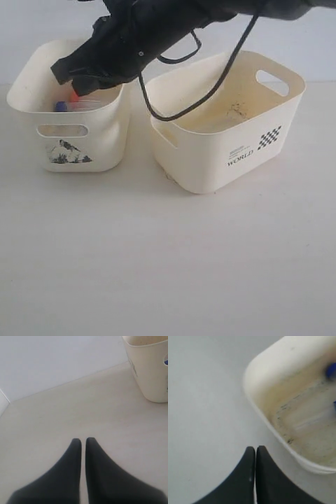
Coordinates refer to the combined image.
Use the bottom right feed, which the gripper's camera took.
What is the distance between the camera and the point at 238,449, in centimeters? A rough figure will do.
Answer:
around 34 cm
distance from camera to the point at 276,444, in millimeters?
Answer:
around 321 mm
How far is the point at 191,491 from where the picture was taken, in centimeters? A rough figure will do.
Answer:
around 33 cm
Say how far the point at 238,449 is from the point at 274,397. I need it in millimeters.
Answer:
around 122 mm
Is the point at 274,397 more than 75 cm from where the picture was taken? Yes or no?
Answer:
no
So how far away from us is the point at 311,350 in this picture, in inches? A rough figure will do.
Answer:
around 11 in
